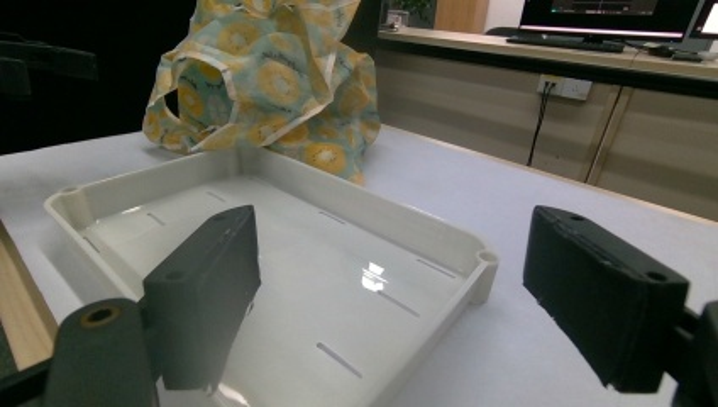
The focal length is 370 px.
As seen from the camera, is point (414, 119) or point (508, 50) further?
point (414, 119)

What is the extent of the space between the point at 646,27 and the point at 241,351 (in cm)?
186.8

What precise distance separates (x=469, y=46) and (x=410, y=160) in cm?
86.2

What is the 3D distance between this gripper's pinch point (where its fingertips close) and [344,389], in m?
0.133

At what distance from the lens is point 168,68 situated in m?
0.440

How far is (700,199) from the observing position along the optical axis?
1244 millimetres

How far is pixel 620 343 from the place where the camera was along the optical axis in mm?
65

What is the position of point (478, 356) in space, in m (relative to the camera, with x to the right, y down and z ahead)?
(0.075, 0.096, 0.229)

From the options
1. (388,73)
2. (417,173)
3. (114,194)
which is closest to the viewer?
(114,194)

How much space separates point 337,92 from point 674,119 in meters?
1.323

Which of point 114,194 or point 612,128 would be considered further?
point 612,128

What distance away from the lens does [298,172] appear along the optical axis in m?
0.393

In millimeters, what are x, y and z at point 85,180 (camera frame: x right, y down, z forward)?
(-309, -25, 414)

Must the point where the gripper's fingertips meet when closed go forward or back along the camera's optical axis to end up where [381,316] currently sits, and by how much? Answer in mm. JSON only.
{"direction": "forward", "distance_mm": 138}

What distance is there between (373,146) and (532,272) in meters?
0.485

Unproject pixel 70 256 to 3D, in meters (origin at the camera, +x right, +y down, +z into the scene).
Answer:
(-0.233, 0.044, 0.295)

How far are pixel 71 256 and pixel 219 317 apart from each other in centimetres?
30.1

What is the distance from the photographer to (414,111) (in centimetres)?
177.3

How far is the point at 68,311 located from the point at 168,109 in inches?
10.89

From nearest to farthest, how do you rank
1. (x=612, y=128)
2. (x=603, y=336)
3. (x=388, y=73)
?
(x=603, y=336), (x=612, y=128), (x=388, y=73)

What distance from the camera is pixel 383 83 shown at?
1.804m

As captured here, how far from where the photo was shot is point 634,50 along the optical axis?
1435 millimetres

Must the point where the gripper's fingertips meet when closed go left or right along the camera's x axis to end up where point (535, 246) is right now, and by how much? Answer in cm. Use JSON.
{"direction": "right", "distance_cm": 3.4}

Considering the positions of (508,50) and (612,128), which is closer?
(508,50)

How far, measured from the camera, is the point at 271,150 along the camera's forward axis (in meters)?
0.417

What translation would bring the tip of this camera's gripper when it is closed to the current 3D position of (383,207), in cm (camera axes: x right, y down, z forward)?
(1.4, -0.2, 22.4)

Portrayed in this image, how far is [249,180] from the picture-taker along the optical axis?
0.423 m
